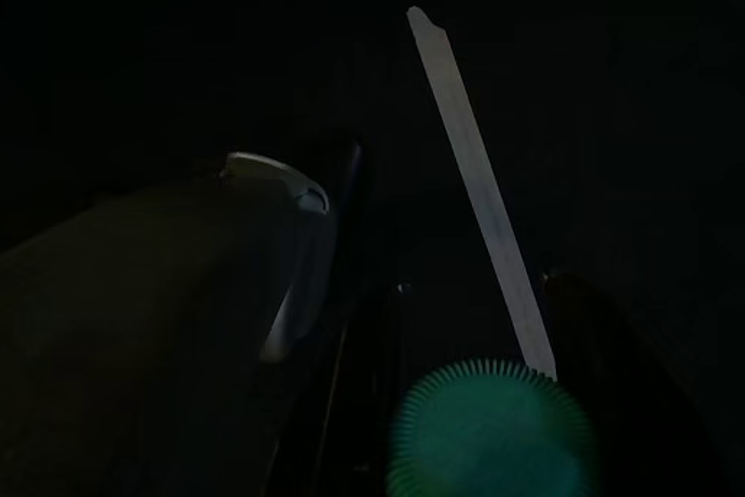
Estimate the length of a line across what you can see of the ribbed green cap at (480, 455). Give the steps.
Real span ≈ 2.5 cm
Edge pixels: (390, 455), (597, 455)
Span in the image = 597 − 390 = 207 px
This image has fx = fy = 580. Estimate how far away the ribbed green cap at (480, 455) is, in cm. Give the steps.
Depth = focal length × real span / span in the image = 580 × 2.5 / 207 = 7.0 cm
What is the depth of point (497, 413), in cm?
7.3
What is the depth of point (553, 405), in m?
0.074
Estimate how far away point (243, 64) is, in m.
0.585
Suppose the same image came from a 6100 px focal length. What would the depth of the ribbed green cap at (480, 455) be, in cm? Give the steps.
Depth = focal length × real span / span in the image = 6100 × 2.5 / 207 = 73.7 cm
